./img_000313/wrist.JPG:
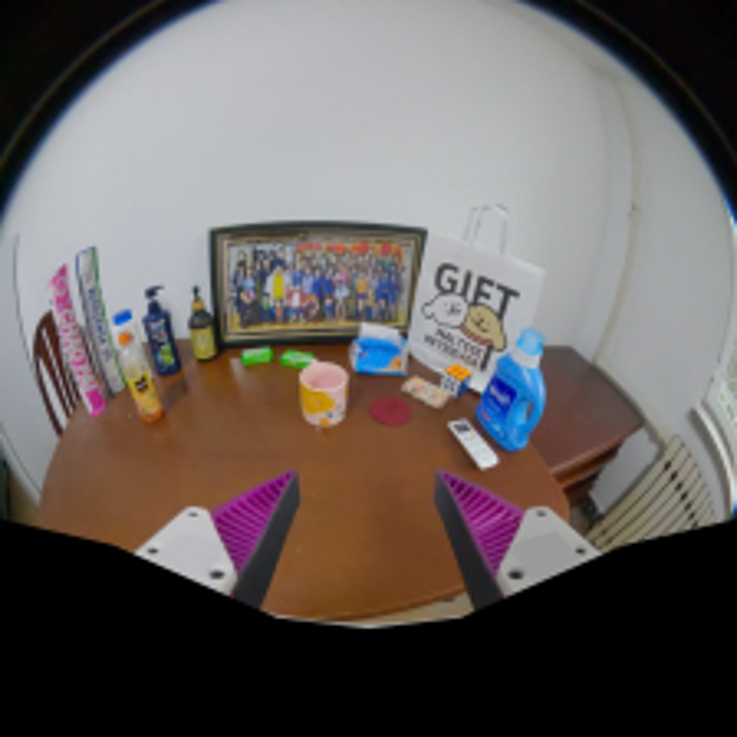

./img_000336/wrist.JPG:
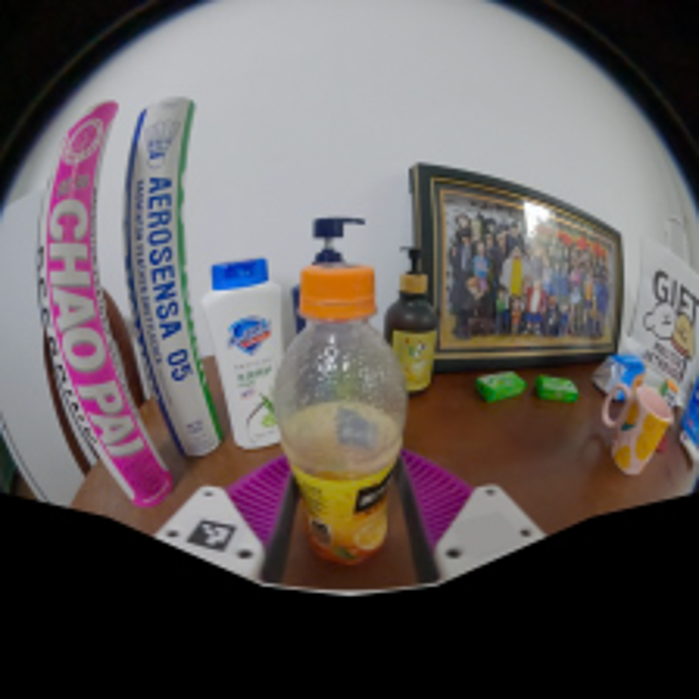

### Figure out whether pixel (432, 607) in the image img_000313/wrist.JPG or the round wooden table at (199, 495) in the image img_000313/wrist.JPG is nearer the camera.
the round wooden table at (199, 495) in the image img_000313/wrist.JPG

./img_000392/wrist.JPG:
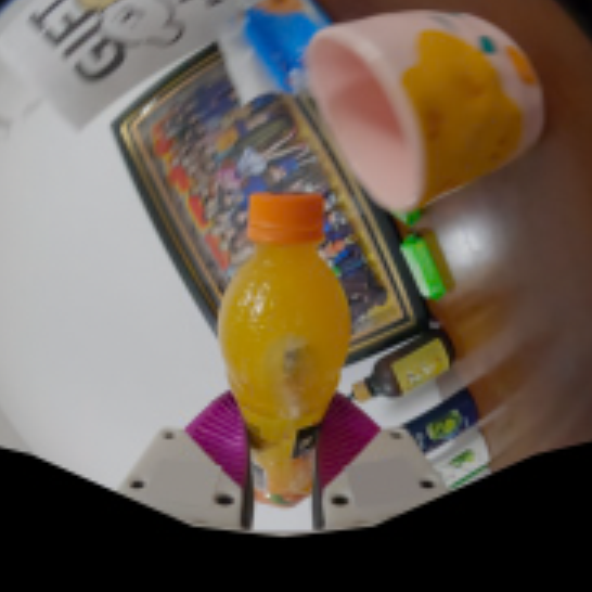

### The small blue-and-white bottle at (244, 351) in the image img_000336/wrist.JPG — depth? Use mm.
about 246 mm

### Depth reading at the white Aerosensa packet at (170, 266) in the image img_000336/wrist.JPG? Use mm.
about 199 mm

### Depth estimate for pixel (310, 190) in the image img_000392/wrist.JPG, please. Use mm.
about 410 mm

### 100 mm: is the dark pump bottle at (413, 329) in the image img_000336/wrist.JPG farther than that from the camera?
yes

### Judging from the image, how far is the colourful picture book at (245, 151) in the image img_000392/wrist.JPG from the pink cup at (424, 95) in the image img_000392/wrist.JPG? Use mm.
about 392 mm

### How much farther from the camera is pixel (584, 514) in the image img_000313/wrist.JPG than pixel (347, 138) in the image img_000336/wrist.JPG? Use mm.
828 mm

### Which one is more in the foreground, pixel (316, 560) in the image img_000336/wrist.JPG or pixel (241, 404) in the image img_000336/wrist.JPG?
pixel (316, 560) in the image img_000336/wrist.JPG

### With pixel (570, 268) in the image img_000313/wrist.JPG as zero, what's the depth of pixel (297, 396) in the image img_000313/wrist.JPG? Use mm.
about -395 mm

